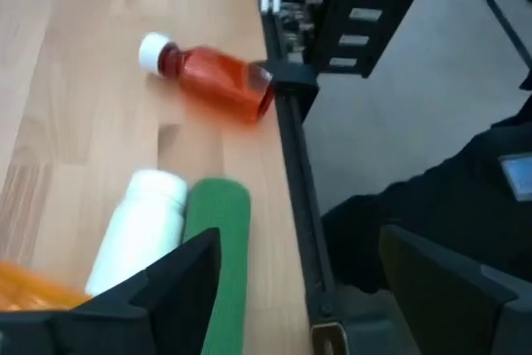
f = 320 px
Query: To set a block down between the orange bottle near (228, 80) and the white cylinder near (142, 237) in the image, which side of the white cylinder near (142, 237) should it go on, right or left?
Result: right
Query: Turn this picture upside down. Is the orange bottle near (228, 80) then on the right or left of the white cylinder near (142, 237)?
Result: left
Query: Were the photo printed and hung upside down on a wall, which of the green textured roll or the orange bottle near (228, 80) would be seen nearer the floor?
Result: the orange bottle
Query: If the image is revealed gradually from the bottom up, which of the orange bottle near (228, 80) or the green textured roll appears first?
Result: the green textured roll
